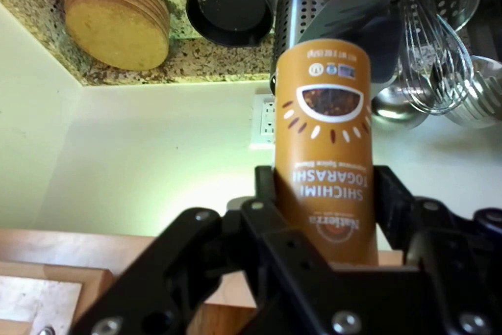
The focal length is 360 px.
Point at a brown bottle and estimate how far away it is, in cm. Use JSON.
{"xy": [327, 114], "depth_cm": 15.4}
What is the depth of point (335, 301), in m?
0.074
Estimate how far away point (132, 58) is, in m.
0.705
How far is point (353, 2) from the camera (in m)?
0.342
